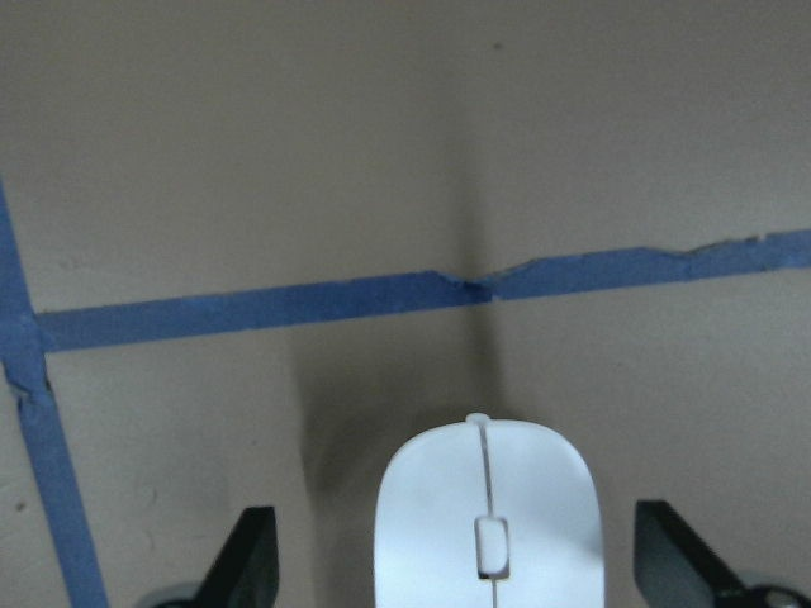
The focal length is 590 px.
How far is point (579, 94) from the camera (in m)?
0.140
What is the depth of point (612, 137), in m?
0.143
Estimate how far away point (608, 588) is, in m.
0.175
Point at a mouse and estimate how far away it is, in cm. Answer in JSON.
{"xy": [488, 509], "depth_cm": 14.2}
